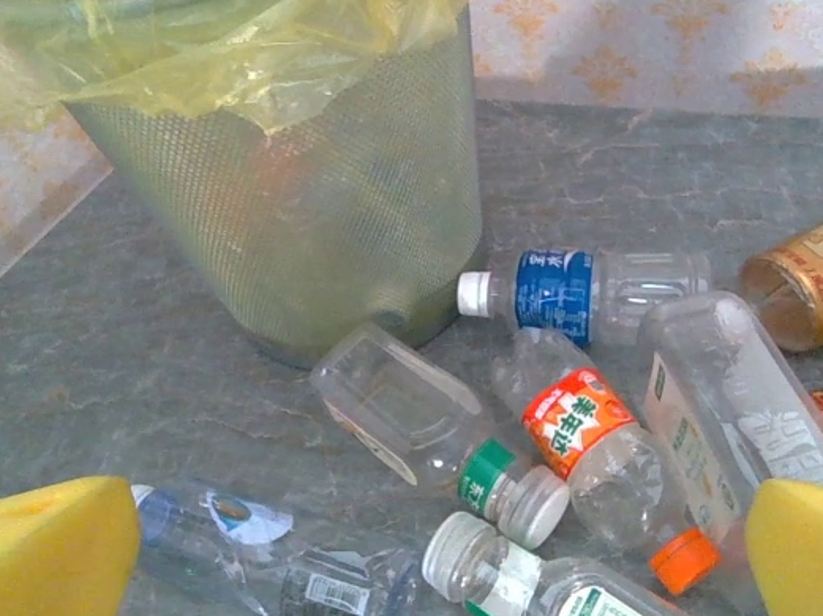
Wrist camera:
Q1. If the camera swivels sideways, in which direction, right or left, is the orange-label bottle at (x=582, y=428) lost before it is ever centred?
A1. Left

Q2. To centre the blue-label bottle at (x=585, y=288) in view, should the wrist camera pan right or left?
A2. Right

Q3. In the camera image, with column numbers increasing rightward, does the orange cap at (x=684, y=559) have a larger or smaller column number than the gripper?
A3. Larger

